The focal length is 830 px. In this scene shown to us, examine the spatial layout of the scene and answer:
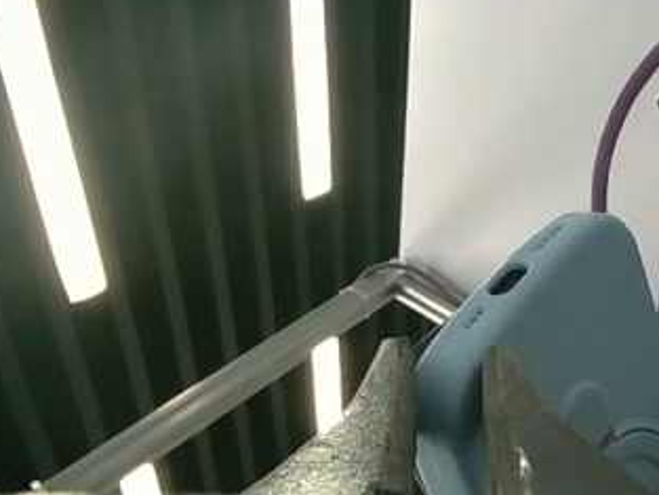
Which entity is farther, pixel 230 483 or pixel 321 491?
pixel 230 483

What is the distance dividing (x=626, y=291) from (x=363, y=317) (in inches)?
32.73

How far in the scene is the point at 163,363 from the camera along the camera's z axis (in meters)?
2.57

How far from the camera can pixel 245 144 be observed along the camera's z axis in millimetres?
2381

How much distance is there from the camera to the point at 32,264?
83.63 inches

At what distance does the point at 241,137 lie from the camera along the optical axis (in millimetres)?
2361

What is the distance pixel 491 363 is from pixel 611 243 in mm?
66

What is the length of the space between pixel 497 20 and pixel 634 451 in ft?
2.12

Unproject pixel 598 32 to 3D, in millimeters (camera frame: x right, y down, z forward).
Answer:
(232, -186, 688)

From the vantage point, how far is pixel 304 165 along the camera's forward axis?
2.56 meters

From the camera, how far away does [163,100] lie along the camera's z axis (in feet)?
7.00

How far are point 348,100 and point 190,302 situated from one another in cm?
77.3

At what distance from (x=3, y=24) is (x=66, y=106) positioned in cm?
27.1

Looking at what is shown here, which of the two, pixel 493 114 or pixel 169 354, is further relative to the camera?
pixel 169 354

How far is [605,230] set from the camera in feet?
0.59

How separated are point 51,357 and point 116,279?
258mm

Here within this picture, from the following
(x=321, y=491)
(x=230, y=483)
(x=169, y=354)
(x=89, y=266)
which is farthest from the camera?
(x=230, y=483)

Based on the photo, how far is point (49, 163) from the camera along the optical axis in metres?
1.96

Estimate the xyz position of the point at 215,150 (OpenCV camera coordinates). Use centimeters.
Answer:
(-30.1, -26.3, 232.5)

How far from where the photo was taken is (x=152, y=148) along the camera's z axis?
2.18 metres

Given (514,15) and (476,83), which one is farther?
(476,83)

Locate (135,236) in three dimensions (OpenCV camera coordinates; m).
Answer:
(-0.501, -0.027, 2.286)

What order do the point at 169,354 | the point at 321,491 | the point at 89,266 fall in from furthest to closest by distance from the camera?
the point at 169,354
the point at 89,266
the point at 321,491
